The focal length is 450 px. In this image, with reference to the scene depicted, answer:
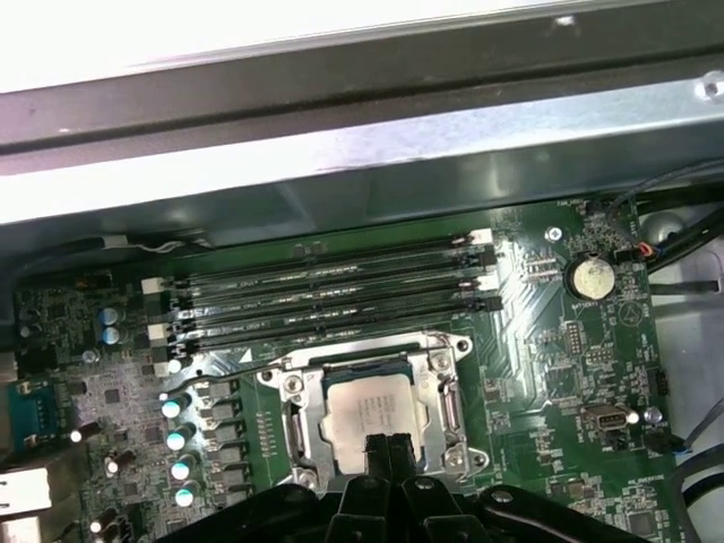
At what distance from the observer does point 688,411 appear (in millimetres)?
234

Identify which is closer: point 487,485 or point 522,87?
point 522,87

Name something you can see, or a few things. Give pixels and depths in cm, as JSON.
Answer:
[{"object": "coin battery", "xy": [587, 275], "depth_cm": 21.3}]

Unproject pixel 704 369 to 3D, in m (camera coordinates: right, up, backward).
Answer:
(0.182, -0.049, -0.235)

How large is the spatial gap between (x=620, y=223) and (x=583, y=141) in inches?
7.01

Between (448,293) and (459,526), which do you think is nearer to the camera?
(459,526)

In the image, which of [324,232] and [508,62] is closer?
[508,62]

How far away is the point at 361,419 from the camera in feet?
0.683

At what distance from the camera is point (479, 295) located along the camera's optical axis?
0.679 ft

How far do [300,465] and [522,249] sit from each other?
0.149 metres

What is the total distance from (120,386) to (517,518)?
0.191 meters

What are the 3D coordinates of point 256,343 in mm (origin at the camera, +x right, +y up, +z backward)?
(-50, -32, -216)

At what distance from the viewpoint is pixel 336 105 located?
0.066m

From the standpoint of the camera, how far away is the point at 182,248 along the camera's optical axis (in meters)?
0.206

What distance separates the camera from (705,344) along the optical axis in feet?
0.772

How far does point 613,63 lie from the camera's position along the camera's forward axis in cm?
6.6

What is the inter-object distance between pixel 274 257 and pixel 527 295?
12.5 cm

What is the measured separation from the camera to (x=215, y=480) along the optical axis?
0.214 m
